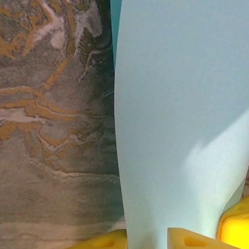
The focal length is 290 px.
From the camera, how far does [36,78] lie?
0.074 metres

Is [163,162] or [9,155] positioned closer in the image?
[9,155]

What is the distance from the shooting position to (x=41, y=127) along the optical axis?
0.251 ft

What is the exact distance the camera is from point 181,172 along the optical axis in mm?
116

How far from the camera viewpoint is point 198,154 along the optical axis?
12.2cm

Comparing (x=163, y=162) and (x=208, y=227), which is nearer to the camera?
(x=163, y=162)

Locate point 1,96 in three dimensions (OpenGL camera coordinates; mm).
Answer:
(-29, 6, -69)

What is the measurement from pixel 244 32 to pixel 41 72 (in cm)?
9.5

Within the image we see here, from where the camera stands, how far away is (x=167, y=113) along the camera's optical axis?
106 mm

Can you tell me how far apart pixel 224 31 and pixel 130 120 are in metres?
0.058

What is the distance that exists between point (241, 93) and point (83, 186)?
0.091 meters

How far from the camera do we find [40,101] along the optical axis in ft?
0.247

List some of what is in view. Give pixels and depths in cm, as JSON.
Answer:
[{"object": "paper", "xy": [199, 105], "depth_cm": 11.6}]

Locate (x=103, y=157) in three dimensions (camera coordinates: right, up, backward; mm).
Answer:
(-6, -10, -91)

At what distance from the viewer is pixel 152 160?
0.104 meters

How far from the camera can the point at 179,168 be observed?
11.5 cm

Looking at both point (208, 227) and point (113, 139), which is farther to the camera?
point (208, 227)

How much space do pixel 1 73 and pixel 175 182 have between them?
0.250 feet
